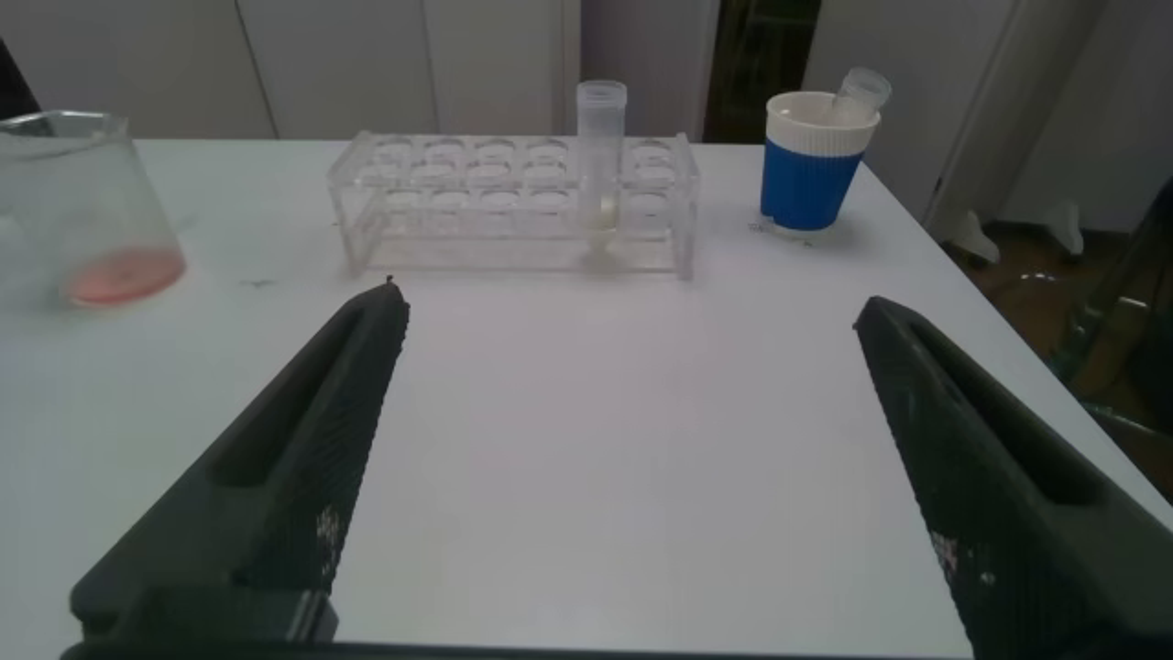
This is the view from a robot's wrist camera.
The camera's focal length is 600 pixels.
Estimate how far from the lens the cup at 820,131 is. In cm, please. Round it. 40
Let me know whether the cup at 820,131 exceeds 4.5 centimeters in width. yes
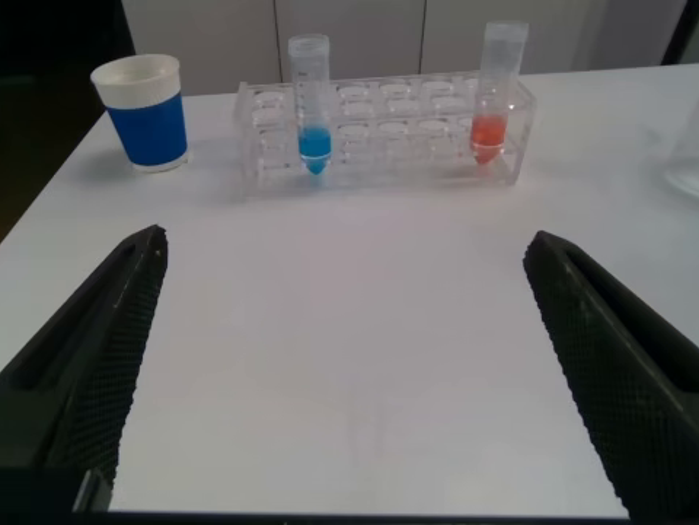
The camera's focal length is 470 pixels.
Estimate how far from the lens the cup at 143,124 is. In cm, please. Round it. 42
